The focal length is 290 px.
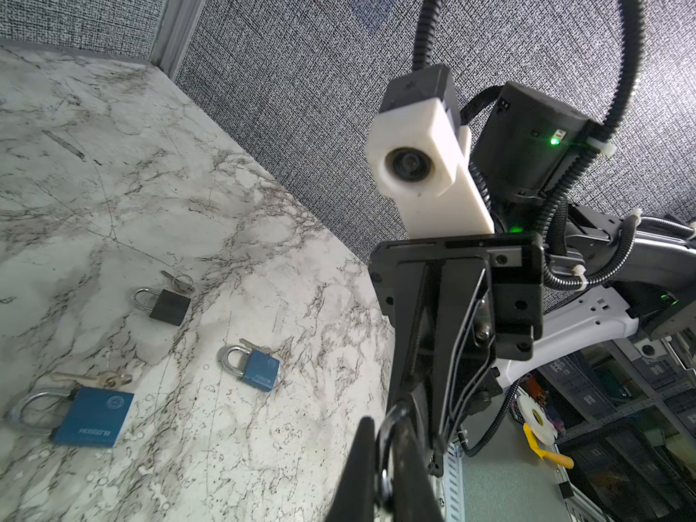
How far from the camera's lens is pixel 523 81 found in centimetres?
52.0

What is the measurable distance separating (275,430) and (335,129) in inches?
21.38

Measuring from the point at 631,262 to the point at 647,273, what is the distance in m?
0.032

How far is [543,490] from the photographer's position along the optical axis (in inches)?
22.38

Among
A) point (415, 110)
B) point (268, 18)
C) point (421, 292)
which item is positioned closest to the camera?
point (415, 110)

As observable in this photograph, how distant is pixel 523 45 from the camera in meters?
0.499

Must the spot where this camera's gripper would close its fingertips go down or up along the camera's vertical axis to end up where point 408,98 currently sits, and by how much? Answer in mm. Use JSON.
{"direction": "up", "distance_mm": 116}

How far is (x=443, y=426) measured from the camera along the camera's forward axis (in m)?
0.114

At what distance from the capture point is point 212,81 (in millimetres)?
668

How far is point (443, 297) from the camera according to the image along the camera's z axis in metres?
0.139

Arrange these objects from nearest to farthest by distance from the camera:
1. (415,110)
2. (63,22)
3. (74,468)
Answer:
1. (415,110)
2. (74,468)
3. (63,22)

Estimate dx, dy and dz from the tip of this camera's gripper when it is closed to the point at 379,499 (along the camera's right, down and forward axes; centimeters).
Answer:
(-0.3, -0.6, -3.2)

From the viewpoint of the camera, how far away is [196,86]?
68.1cm

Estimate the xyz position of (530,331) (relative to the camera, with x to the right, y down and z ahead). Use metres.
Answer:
(0.105, 0.038, 0.155)

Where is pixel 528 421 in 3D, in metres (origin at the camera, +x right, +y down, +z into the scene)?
(0.442, 0.367, 0.657)

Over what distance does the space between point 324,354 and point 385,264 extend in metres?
0.290

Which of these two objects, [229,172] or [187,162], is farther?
[229,172]

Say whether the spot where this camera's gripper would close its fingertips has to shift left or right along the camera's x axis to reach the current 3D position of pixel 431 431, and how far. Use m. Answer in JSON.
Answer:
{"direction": "right", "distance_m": 0.023}

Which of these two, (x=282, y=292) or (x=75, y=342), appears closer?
(x=75, y=342)

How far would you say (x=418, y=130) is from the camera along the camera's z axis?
109 millimetres

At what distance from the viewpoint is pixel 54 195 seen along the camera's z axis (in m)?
0.341

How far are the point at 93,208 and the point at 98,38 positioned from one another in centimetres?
37.4

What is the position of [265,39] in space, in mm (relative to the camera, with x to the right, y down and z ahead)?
(-159, -408, 608)

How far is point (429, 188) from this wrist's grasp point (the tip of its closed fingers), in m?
0.092

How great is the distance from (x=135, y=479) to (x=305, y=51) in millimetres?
655

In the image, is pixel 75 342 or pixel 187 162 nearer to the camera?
pixel 75 342

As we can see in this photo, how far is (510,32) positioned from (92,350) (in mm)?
716
